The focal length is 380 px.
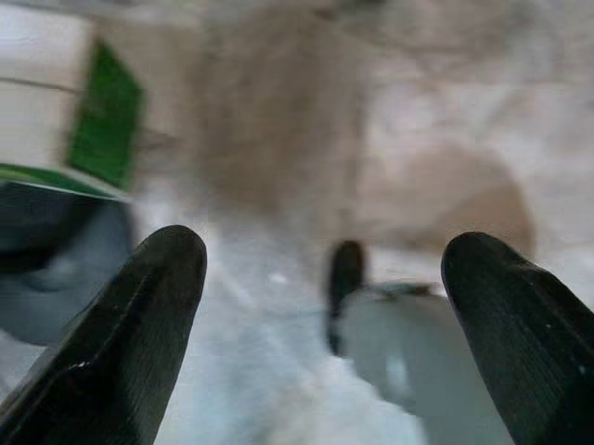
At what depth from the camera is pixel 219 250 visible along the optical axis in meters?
0.646

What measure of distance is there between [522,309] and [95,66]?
55.9 cm

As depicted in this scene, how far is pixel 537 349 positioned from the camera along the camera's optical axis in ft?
0.213

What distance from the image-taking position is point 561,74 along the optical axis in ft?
2.569

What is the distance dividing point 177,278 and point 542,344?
70 mm

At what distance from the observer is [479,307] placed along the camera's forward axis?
0.278 feet

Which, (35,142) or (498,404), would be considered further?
(35,142)

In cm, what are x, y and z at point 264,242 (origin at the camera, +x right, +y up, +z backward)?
(-6.4, -3.4, -64.8)

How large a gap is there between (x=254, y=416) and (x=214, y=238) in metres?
0.316

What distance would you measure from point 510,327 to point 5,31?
58.9cm

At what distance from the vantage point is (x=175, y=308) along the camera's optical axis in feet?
0.263

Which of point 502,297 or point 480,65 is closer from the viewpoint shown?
point 502,297

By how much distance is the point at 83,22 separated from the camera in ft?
1.536

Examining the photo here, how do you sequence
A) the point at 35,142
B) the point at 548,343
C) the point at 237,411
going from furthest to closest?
the point at 237,411
the point at 35,142
the point at 548,343

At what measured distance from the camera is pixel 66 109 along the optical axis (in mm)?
442

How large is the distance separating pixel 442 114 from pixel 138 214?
56.8 cm

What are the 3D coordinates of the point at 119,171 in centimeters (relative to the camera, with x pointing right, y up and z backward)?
(-28.7, 8.0, -59.1)

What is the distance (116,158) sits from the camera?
57.5 cm

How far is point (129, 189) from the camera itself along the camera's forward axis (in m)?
0.637

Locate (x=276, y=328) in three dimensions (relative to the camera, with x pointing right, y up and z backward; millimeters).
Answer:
(-44, -182, -648)

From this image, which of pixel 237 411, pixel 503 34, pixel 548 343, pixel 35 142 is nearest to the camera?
pixel 548 343

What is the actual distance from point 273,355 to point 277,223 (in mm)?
227
